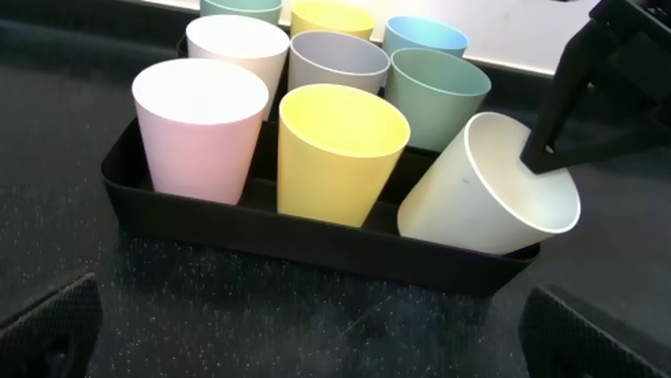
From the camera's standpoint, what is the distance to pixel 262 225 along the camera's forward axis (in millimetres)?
256

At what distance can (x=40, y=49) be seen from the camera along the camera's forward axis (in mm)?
411

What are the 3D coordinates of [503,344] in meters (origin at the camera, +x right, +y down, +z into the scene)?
(0.094, 0.088, 0.266)

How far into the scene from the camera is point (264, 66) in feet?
1.00

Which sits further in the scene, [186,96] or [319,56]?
[319,56]

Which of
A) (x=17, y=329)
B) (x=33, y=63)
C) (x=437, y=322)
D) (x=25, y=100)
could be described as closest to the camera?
(x=17, y=329)

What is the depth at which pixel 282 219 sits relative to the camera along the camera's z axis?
0.824ft

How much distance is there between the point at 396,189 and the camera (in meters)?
0.34

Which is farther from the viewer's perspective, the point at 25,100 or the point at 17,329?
the point at 25,100

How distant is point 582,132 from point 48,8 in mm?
497

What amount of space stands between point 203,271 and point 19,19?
39.3cm

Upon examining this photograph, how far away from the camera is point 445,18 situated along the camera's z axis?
0.46 m

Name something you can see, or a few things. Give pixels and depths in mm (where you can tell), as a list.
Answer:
- black tray (311, 247): 268 mm
- cream cup (492, 188)

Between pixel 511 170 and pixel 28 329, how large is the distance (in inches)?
10.35

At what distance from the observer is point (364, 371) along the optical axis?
23.3 centimetres

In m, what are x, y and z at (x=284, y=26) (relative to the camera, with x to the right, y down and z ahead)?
(-0.054, -0.168, 0.450)

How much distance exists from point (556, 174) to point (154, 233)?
24.1 cm

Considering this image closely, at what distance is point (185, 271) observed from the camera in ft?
0.83
